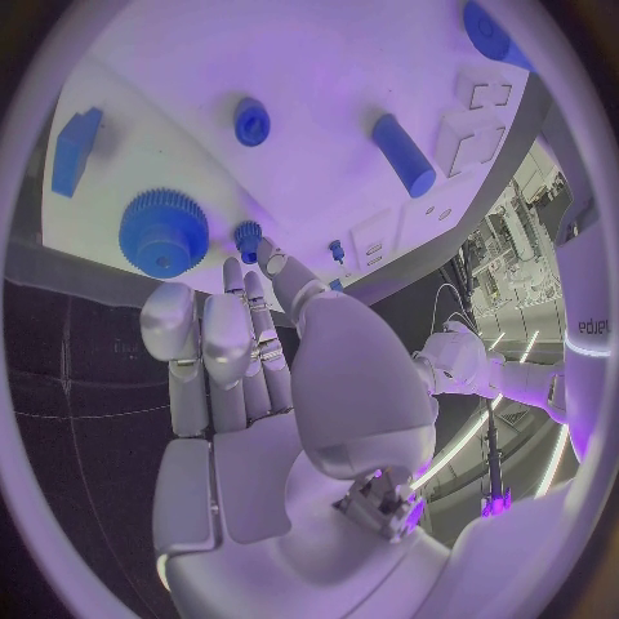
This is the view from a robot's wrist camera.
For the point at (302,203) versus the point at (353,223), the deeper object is the point at (353,223).
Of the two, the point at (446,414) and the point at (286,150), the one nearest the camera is the point at (286,150).
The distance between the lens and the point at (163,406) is 19.9 inches.
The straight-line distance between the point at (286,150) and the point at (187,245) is 3.0 inches.
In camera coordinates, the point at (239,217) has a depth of 4.5 inches.
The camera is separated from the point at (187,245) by 3.7 inches.
